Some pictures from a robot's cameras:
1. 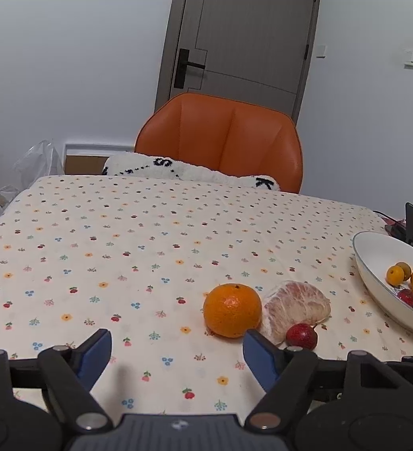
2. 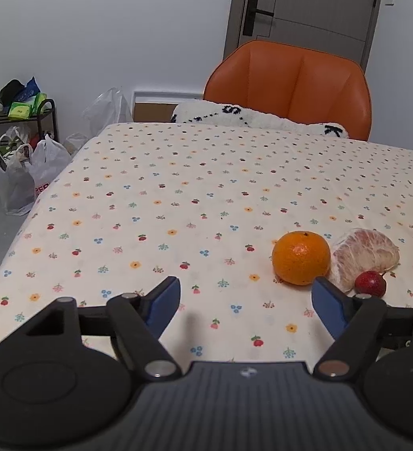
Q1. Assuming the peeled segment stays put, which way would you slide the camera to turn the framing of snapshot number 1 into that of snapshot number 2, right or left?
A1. Left.

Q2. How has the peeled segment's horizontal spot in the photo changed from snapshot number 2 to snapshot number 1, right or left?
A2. Left.

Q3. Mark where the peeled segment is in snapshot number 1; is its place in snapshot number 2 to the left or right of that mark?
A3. Right.

